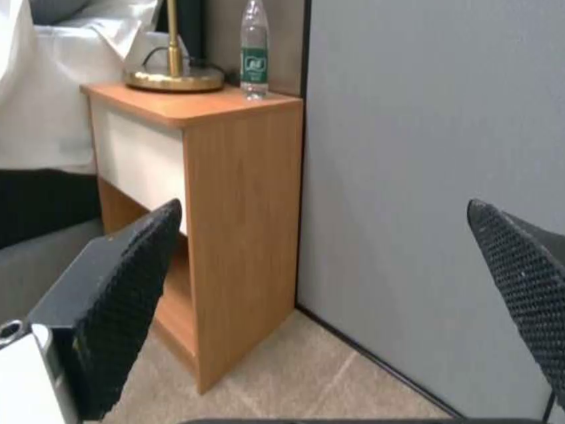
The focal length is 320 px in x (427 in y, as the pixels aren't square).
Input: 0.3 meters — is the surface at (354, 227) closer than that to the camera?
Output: No
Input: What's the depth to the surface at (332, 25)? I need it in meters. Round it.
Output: 0.65 meters
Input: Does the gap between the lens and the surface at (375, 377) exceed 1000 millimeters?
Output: No
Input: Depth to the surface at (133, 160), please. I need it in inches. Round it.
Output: 25 inches
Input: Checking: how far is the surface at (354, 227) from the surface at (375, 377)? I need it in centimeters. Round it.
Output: 27 centimeters
